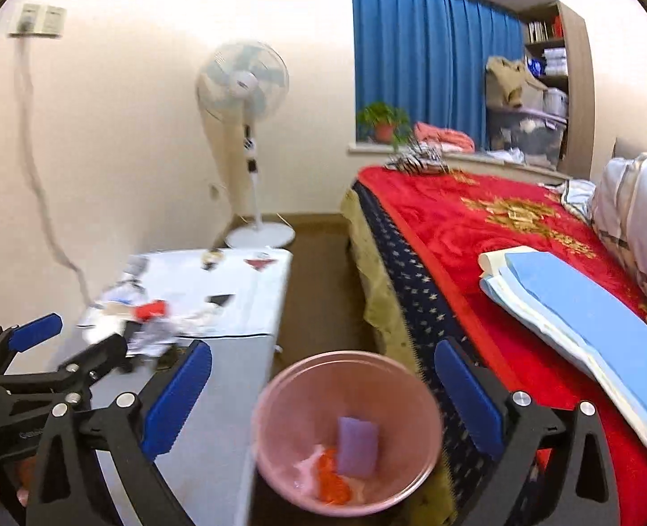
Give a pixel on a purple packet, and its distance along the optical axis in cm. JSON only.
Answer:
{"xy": [357, 446], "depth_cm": 44.0}

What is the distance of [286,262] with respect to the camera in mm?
650

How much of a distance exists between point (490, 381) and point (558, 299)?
0.278 metres

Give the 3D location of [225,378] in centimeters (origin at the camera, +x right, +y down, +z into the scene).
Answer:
(-14.3, 16.9, 36.0)

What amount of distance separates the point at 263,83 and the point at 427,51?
160.6 cm

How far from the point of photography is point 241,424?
295 millimetres

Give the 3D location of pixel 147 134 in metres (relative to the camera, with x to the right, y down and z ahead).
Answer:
(-0.586, -0.431, 0.705)

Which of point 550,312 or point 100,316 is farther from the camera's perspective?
point 100,316

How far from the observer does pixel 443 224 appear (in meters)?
0.520

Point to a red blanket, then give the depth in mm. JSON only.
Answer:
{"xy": [493, 224], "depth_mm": 516}

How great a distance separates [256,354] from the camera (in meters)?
0.403

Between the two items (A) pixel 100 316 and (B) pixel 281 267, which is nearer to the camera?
(A) pixel 100 316

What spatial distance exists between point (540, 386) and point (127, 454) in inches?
11.68

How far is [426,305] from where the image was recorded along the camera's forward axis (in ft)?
1.226

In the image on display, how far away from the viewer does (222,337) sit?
437 millimetres

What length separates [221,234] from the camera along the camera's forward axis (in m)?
1.491

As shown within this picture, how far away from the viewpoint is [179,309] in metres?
0.503

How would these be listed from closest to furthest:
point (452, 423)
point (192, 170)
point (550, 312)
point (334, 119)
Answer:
point (550, 312) < point (452, 423) < point (192, 170) < point (334, 119)

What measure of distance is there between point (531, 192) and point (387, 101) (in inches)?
57.97
